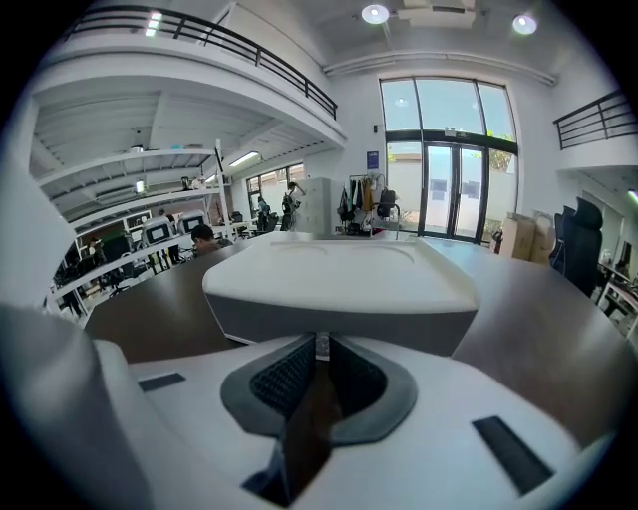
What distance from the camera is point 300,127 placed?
7.701 ft

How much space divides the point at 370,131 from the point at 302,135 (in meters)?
1.746

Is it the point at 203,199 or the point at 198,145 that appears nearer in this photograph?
the point at 198,145

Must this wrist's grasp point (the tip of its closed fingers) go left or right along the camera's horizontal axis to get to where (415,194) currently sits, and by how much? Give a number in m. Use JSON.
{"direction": "right", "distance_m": 2.452}

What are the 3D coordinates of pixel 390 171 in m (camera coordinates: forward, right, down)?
(3.512, 1.831, -2.310)

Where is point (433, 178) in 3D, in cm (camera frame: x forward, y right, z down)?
(305.6, 282.7, -201.5)

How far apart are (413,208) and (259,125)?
414.4cm

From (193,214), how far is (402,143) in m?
4.638

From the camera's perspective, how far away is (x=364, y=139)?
3.268 m

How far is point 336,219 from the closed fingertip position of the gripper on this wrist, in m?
4.597

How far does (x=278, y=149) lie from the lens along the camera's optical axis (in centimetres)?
395.9

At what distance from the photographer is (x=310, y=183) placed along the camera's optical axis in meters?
4.041

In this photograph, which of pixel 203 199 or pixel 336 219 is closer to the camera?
pixel 203 199

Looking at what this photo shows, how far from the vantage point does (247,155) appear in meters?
3.121

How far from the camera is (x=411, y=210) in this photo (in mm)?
3608

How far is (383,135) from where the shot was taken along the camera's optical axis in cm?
303.4

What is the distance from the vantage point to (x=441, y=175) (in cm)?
292.2

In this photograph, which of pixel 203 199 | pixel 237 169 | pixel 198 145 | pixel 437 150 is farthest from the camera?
pixel 237 169

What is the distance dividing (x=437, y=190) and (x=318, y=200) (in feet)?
10.521

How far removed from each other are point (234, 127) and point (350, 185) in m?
2.963

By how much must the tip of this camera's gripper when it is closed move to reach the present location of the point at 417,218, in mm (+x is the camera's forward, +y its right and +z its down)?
(3490, 2573, -1112)

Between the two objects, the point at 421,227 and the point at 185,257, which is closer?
the point at 185,257

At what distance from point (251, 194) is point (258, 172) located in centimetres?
104.9

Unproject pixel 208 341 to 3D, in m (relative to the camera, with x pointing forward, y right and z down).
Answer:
(0.157, -0.150, 0.111)

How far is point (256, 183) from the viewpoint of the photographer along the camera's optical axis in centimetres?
563.8

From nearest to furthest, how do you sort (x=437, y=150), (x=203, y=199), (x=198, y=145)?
(x=198, y=145), (x=203, y=199), (x=437, y=150)
